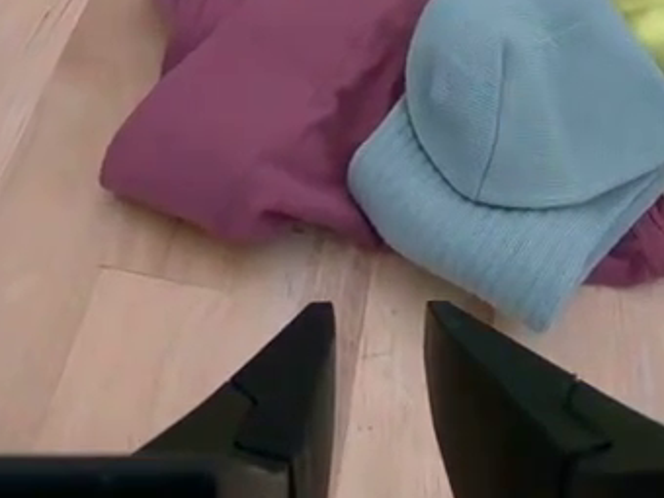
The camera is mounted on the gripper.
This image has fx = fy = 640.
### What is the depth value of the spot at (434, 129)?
approximately 21.4 centimeters

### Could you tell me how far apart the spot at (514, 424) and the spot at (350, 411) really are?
approximately 14.7 centimeters

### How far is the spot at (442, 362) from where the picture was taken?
approximately 9.4 centimeters

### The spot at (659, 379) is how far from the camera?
approximately 23.4 centimeters

